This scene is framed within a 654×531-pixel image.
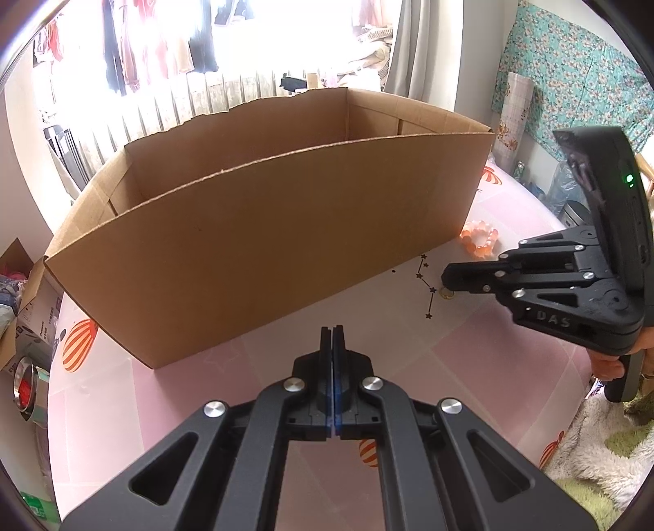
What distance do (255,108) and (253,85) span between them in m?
2.06

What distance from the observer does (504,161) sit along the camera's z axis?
1.20 metres

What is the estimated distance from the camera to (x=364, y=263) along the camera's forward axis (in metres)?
0.17

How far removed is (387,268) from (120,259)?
0.17 metres

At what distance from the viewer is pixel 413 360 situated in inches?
5.64

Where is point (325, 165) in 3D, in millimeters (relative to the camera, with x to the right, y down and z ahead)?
(-1, -46, 98)

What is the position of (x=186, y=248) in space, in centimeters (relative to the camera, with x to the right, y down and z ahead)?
(-5.9, -1.1, 9.3)

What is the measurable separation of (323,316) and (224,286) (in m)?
0.07

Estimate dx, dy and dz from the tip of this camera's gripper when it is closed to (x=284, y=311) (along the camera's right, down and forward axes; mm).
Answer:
(-28, -11, 33)

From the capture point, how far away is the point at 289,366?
145mm

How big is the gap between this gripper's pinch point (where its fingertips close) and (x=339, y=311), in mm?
42

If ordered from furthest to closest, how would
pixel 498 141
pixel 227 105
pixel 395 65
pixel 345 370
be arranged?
pixel 227 105 > pixel 498 141 > pixel 395 65 > pixel 345 370

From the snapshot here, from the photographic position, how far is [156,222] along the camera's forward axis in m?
0.08

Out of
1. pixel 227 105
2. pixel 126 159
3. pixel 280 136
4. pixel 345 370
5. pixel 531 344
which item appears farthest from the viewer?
pixel 227 105

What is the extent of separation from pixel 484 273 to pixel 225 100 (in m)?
2.28

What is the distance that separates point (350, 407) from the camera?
7.2cm

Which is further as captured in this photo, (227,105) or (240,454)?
(227,105)

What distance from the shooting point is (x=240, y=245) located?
108 mm

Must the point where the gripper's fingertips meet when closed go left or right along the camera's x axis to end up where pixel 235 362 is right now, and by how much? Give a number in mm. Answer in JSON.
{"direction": "left", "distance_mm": 58}

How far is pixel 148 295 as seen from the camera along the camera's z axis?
0.10 m

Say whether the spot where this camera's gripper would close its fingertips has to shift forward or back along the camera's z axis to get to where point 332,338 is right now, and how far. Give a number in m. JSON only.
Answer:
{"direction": "back", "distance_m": 0.025}

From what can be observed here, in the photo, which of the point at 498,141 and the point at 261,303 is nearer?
the point at 261,303

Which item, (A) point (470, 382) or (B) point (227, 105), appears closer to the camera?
(A) point (470, 382)

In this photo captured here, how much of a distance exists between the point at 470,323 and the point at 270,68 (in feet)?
7.75

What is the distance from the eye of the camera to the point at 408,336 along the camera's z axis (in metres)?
0.15

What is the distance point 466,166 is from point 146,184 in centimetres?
31.3

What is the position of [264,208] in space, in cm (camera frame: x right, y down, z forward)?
(-2.6, -2.8, 10.0)
